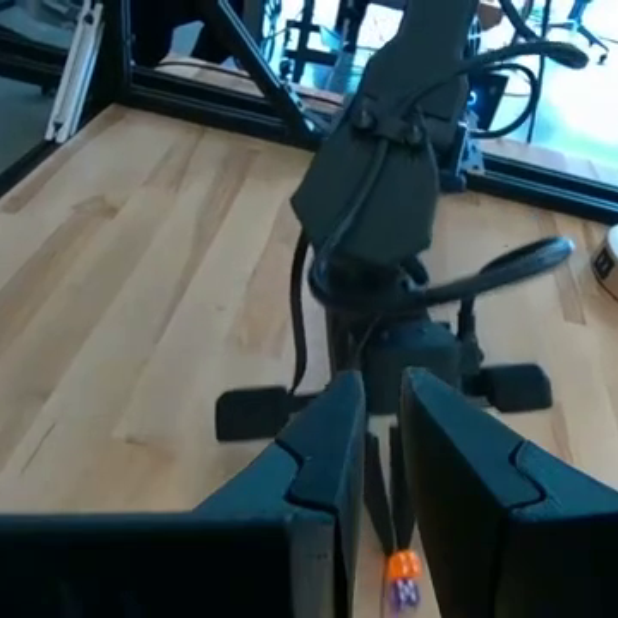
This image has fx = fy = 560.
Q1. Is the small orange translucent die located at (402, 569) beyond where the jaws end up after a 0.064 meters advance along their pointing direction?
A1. yes

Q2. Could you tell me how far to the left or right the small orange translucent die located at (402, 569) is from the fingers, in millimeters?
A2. 23 millimeters to the right, more or less.

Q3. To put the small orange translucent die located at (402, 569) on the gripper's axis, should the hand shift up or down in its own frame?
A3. Move down.

